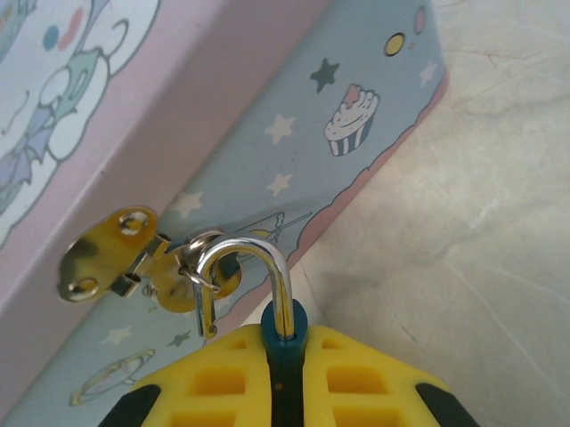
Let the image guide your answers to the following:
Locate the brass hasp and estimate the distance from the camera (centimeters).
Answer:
[116,253], 6.2 centimeters

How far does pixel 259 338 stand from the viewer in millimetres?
83

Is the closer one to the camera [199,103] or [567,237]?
[199,103]

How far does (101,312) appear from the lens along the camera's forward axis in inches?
2.82

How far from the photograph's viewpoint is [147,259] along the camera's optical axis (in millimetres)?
67

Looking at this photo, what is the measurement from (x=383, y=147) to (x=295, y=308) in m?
0.05

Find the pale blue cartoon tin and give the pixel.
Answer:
(356, 107)

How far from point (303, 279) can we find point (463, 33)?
0.09 metres

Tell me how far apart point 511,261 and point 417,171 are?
3.4 cm

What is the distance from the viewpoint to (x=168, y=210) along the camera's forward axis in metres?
0.07

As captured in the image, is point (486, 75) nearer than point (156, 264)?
No

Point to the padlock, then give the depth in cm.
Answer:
(287, 340), 7.7 cm

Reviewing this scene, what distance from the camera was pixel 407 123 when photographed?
0.10m

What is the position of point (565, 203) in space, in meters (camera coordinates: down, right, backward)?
(-0.003, 0.068, -0.082)

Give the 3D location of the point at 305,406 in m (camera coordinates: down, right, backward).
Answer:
(0.032, 0.004, -0.058)

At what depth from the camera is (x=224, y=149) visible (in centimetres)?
6.5

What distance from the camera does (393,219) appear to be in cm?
10.3

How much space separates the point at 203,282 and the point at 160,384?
2.1 centimetres

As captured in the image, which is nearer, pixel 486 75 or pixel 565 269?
pixel 565 269

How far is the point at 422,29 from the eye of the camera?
77 millimetres
